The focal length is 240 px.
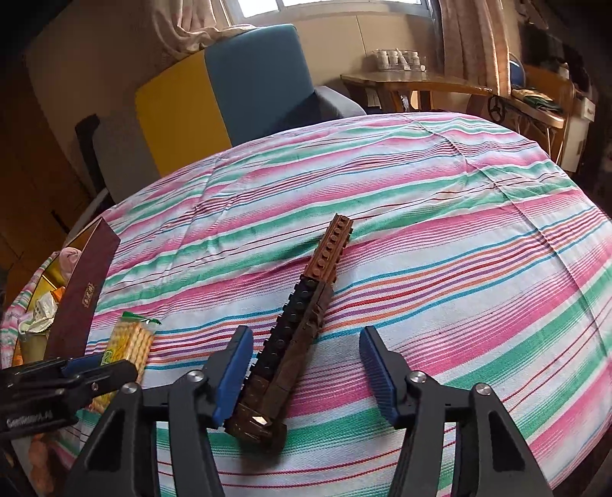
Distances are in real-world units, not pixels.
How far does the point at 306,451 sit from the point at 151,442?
72 millimetres

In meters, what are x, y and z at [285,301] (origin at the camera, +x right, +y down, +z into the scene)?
(-0.013, 0.021, 0.152)

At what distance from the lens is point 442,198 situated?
0.18 metres

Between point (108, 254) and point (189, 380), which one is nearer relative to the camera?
point (189, 380)

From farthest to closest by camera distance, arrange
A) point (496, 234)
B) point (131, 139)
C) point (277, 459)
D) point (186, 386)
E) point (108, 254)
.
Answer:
point (131, 139) → point (108, 254) → point (496, 234) → point (277, 459) → point (186, 386)

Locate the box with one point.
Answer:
(84, 291)

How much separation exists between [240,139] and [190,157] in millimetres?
230

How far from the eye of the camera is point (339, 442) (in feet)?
0.29

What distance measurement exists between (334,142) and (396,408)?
321 millimetres

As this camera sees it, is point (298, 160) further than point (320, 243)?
Yes

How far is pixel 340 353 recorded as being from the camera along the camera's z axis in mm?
121

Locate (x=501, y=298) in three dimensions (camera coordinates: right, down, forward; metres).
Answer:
(0.126, 0.019, 0.112)

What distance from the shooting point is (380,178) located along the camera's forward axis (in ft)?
0.72

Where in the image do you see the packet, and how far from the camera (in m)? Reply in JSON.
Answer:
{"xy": [130, 340], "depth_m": 0.135}

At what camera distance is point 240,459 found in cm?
9.0

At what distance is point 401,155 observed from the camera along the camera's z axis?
24.3 centimetres

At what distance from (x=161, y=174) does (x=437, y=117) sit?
3.428ft

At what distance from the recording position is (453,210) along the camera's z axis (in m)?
0.17

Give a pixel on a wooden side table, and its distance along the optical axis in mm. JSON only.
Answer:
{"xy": [413, 80], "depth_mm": 510}

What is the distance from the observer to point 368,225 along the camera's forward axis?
0.18m
